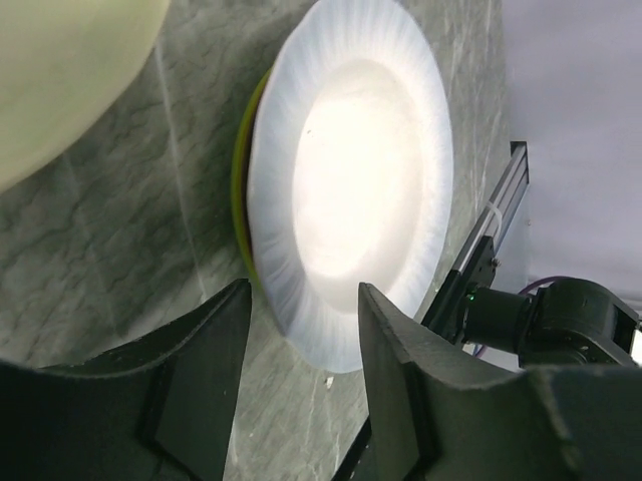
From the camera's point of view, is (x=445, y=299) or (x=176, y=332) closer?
(x=176, y=332)

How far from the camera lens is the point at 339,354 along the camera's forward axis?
191 millimetres

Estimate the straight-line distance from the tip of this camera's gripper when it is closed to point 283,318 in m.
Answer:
0.015

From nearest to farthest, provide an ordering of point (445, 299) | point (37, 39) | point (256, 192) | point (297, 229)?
point (37, 39), point (256, 192), point (297, 229), point (445, 299)

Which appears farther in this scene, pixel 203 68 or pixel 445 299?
pixel 445 299

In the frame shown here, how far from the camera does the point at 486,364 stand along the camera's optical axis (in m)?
0.074

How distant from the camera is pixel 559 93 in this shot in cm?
50.6

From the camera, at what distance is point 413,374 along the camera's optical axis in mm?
66

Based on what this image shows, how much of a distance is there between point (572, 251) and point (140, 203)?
71.2cm

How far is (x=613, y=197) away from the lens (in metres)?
0.564

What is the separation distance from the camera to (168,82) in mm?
154

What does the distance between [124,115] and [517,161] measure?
551 millimetres

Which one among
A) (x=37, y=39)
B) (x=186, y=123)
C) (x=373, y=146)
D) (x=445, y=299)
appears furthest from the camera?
(x=445, y=299)

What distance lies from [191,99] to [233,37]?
0.037 m

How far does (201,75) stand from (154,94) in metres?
0.024

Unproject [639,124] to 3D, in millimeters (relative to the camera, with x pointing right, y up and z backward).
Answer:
(399, 148, -485)

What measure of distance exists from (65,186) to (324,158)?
0.405ft

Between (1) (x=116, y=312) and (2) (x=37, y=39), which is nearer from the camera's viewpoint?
(2) (x=37, y=39)

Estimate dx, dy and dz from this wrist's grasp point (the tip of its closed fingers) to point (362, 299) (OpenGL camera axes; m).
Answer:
(0.020, -0.001, 0.018)

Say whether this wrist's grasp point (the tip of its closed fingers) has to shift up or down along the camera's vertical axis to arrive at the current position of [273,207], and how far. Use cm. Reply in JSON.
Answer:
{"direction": "up", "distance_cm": 3.0}

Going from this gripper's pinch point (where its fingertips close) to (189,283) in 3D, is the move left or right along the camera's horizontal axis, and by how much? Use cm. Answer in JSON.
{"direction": "left", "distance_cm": 5.2}

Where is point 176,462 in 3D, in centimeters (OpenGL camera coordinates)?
(-2.8, -4.3, -7.6)

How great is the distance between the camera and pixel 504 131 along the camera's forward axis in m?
0.501

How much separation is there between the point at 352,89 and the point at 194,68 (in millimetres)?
80

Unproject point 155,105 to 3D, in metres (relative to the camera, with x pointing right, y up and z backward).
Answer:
(-0.064, 0.053, -0.152)

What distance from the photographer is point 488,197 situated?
0.486 metres

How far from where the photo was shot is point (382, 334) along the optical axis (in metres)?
0.093
